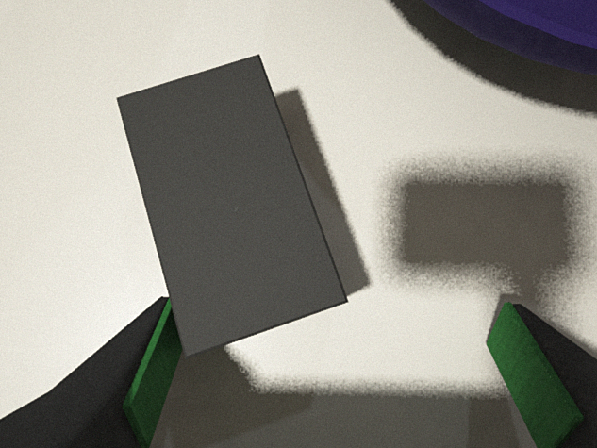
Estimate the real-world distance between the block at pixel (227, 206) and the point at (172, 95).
About 1.3 inches, straight-line.
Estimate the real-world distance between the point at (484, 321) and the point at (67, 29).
About 6.5 inches, straight-line.
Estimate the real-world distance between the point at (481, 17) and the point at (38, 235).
About 5.3 inches, straight-line.
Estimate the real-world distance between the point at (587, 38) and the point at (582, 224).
About 2.3 inches, straight-line.
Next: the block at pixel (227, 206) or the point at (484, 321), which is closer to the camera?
The block at pixel (227, 206), I think.
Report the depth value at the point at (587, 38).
I'd say 3.0 inches.
